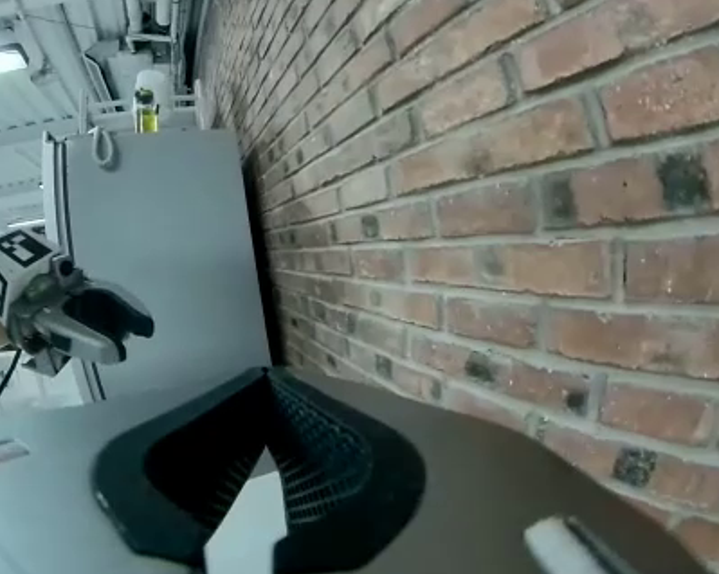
Given pixel <72, 281> and pixel <352, 40>, return the one farther from the camera.
pixel <352, 40>
I'm trying to figure out if pixel <227, 116> or pixel <74, 252> is closer to the camera. Which?
pixel <74, 252>
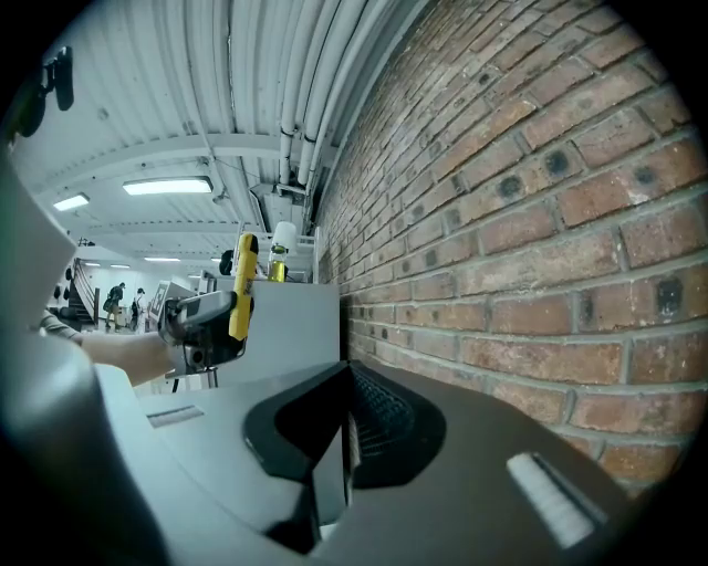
Given pixel <220, 282> and pixel <224, 229>, return the one farther from the camera.
pixel <224, 229>
I'm trying to figure out if pixel <333, 276> or pixel <217, 237> is closer to the camera. Which?
pixel <333, 276>
